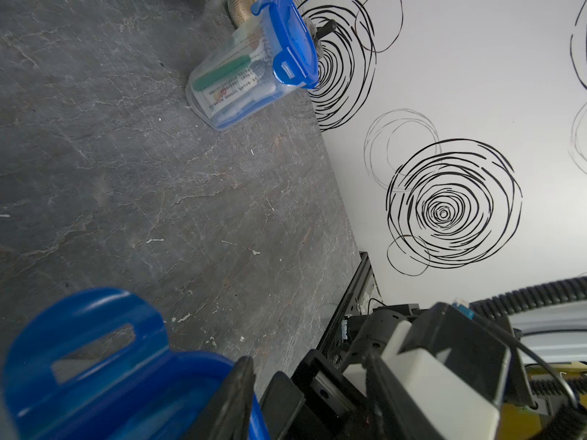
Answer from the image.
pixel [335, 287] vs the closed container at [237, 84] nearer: The closed container at [237, 84]
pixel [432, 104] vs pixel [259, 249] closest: Pixel [259, 249]
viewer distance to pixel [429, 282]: 0.696 meters
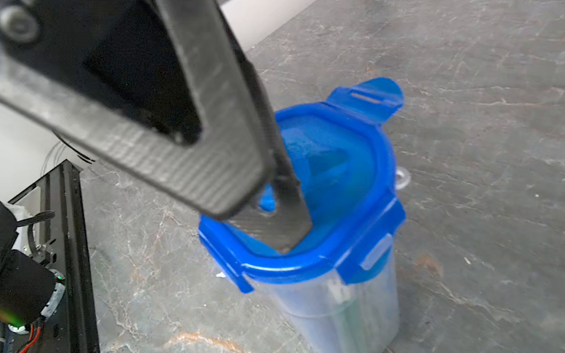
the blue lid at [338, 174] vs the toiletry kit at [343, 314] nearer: The blue lid
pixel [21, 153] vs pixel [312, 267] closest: Pixel [312, 267]
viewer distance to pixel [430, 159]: 0.311 meters
